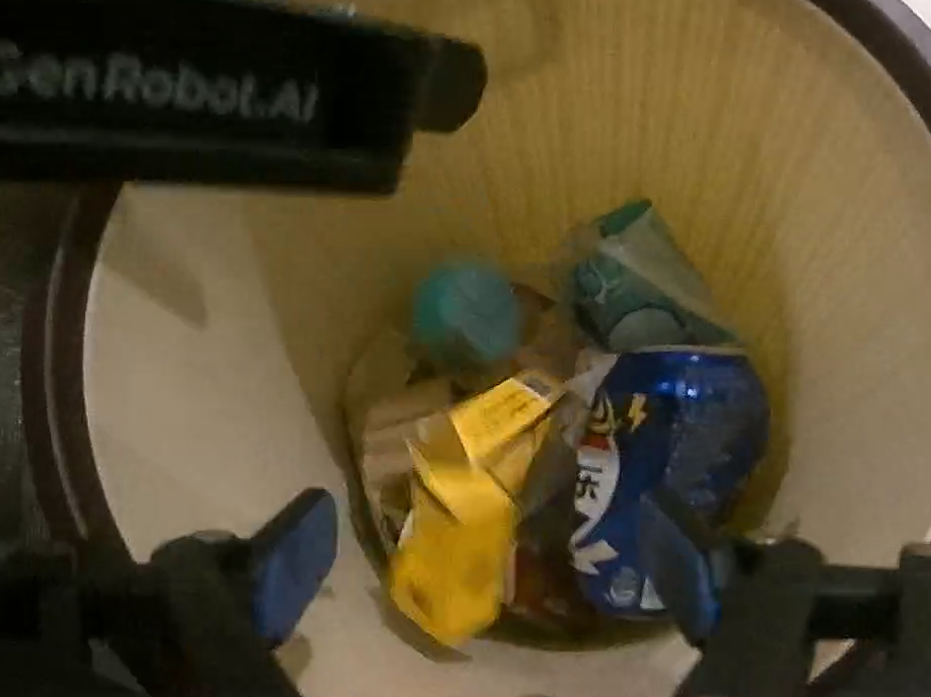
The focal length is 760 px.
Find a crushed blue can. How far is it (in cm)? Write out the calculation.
Position in the image: (677, 416)
Opposite edges: (585, 595), (722, 346)
Size in pixels = √((722 - 585)² + (595 - 346)²) = 284 px
True size ≈ 10.6 cm
Distance from the camera = focal length · true size / size in pixels = 760 · 10.6 / 284 = 28.4 cm
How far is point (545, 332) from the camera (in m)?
0.37
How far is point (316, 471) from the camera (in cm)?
30.0
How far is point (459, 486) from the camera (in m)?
0.27
